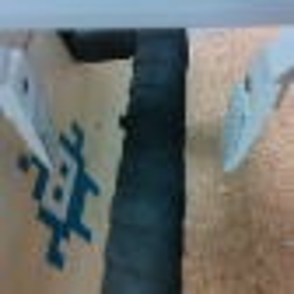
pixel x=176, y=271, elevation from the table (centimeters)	14.9
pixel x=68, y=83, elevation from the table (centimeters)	13.8
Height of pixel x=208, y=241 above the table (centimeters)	0.0
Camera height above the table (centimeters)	27.8
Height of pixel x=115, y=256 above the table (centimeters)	15.9
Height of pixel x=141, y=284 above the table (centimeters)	15.8
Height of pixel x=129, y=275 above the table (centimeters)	15.9
